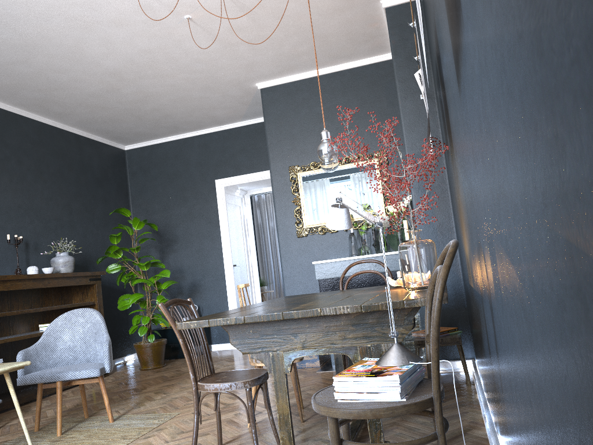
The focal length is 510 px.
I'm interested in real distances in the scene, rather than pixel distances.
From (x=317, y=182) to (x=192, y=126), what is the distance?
233 cm

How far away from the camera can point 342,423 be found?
1.80m

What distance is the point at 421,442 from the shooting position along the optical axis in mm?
1518

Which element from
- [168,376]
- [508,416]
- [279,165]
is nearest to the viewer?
[508,416]

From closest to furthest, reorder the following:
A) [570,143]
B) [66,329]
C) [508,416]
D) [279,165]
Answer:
[570,143], [508,416], [66,329], [279,165]

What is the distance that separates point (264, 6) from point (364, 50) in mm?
1399

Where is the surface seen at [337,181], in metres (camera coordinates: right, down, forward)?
(0.43, -0.51, 5.35)

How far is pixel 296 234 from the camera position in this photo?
215 inches

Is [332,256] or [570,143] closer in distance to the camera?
[570,143]

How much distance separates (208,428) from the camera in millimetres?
3146

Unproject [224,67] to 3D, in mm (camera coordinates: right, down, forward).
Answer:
(-719, -1626, 5118)

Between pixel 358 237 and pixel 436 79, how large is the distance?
191cm

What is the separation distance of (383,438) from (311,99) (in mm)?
4082

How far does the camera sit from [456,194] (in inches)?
118

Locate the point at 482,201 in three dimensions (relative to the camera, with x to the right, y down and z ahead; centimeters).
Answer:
(51, -8, 142)

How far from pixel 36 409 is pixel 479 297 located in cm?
311

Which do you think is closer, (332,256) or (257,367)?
(257,367)

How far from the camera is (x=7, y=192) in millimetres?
5268

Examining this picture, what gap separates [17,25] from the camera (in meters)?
3.91

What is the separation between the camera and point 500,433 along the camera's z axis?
212cm

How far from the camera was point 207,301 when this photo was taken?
695 centimetres

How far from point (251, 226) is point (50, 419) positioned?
4341 millimetres

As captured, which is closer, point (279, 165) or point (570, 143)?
point (570, 143)
